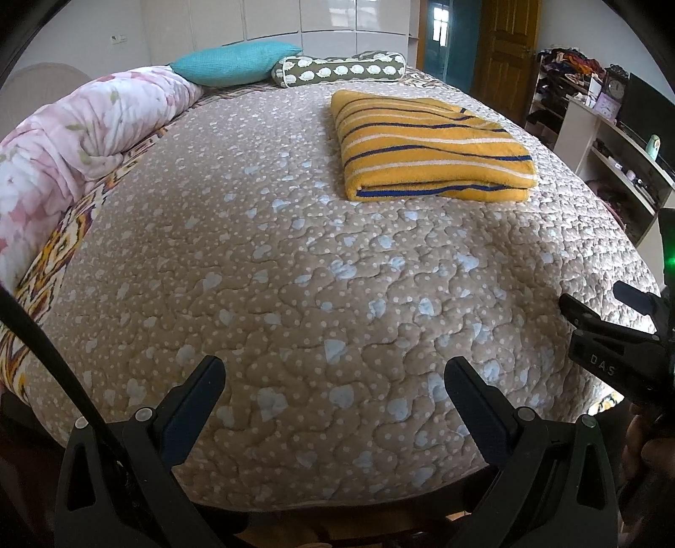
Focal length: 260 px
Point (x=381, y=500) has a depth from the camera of 96 millimeters.
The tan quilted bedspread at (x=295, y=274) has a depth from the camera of 180 millimeters.
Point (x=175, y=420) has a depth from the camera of 62 millimeters.
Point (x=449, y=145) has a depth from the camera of 210 millimeters.
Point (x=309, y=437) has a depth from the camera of 118 millimeters.
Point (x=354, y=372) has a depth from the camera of 139 millimeters.
